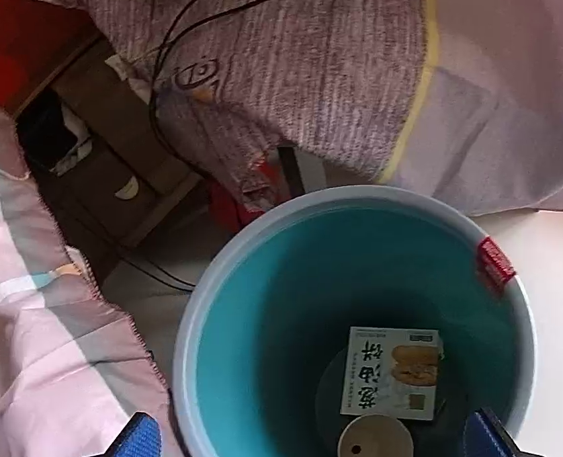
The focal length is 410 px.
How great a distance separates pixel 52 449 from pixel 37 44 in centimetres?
61.0

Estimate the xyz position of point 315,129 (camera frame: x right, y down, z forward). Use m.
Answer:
(0.025, -0.077, 0.315)

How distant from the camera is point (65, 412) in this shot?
20.3 cm

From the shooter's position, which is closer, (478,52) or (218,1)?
(478,52)

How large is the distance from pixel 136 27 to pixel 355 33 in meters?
0.289

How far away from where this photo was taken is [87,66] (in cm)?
54.5

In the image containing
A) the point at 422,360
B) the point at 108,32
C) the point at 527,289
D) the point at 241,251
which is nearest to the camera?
the point at 241,251

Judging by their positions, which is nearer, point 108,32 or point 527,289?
point 108,32

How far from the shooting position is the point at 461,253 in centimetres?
26.0

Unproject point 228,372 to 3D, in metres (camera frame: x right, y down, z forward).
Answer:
(-0.043, 0.113, 0.313)

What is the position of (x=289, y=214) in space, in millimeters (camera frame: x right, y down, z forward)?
(6, -11, 302)

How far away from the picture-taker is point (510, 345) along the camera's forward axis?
0.700ft

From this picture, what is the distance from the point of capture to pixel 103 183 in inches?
27.12

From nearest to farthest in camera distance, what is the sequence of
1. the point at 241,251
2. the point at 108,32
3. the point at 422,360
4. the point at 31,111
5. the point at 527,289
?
the point at 241,251 < the point at 422,360 < the point at 108,32 < the point at 31,111 < the point at 527,289

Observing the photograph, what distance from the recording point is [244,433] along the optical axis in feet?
0.962

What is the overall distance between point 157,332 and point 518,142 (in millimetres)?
718

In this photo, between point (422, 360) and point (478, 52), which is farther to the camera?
point (422, 360)

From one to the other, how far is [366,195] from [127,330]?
190 mm

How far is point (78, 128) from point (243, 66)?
0.408m

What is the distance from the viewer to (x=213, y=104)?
35.4 cm

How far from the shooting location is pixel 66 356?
0.743ft

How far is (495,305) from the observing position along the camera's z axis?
240 mm

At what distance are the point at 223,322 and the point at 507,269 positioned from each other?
208 mm
